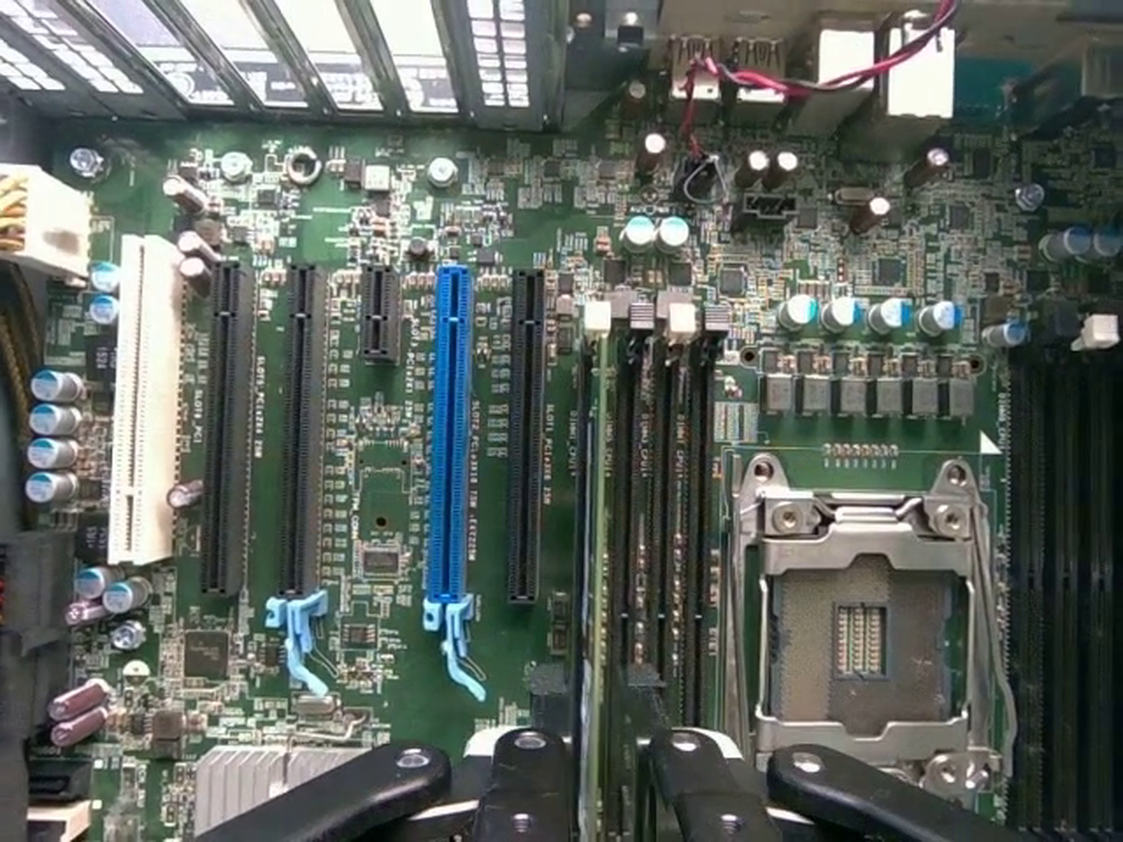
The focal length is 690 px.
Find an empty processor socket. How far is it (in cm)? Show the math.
Pixel: (869, 614)
Edge pixels: (860, 736), (866, 557)
Size in the image = sqrt((866 - 860)**2 + (736 - 557)**2) = 179 px
Physical size ~ 5.0 cm
Depth = focal length * physical size / size in the image = 690 * 5.0 / 179 = 19.3 cm
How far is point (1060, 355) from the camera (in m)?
0.191
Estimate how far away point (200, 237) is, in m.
0.191
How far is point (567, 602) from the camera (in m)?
0.194
